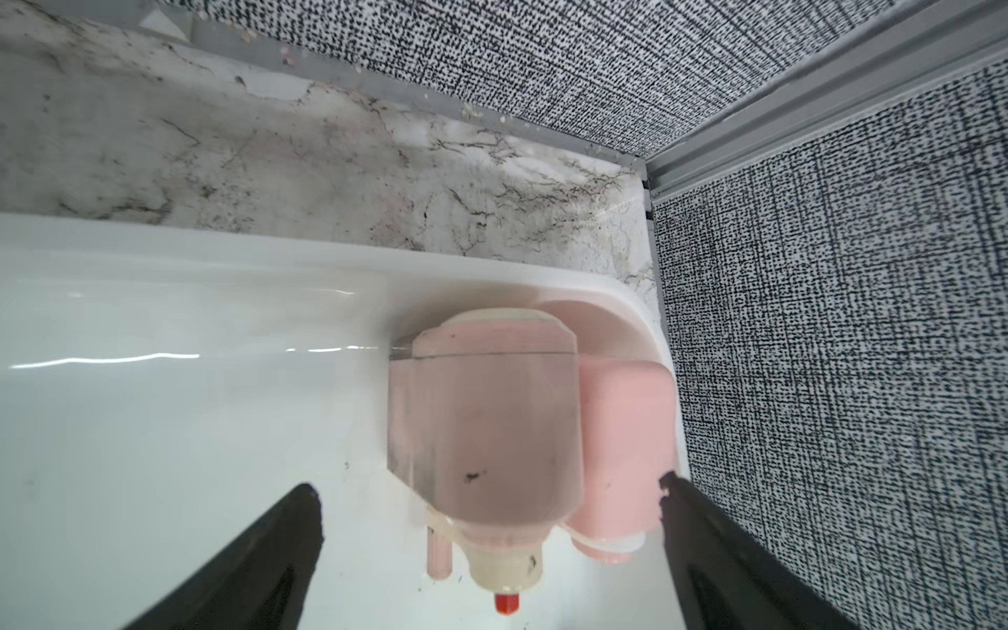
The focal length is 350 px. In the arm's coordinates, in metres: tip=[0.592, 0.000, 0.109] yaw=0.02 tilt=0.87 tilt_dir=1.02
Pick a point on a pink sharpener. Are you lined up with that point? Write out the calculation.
Pink sharpener: at (486, 424)
Spot straight below the gripper: (484, 502)
Gap right in the image ≈ -0.001 m
Gap up in the image ≈ 0.020 m
Image right, in the arm's axes = (cos(yaw), sin(yaw)) = (cos(0.02), sin(0.02)) = (1.000, 0.020)
Image up, in the arm's axes = (-sin(yaw), cos(yaw)) = (-0.020, 1.000)
Move = gap right · image right + gap up · image up = -0.001 · (1.000, 0.020) + 0.020 · (-0.020, 1.000) = (-0.001, 0.020) m
Goal = tip + move = (0.592, 0.000) + (-0.001, 0.020) = (0.591, 0.020) m
Distance to move = √((-0.001)² + 0.020²) = 0.02002 m
Lined up (within 0.02 m)? 0.02002 ≥ 0.02, so no
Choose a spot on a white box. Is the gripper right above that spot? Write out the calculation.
White box: at (164, 245)
Spot straight below the gripper: (484, 502)
Gap right in the image ≈ -0.079 m
Gap up in the image ≈ 0.057 m
Image right, in the arm's axes = (cos(yaw), sin(yaw)) = (cos(0.02), sin(0.02)) = (1.000, 0.020)
Image up, in the arm's axes = (-sin(yaw), cos(yaw)) = (-0.020, 1.000)
Move = gap right · image right + gap up · image up = -0.079 · (1.000, 0.020) + 0.057 · (-0.020, 1.000) = (-0.080, 0.055) m
Goal = tip + move = (0.592, 0.000) + (-0.080, 0.055) = (0.512, 0.055) m
Distance to move = √((-0.080)² + 0.055²) = 0.097 m
Lined up (within 0.02 m)? 0.097 ≥ 0.02, so no
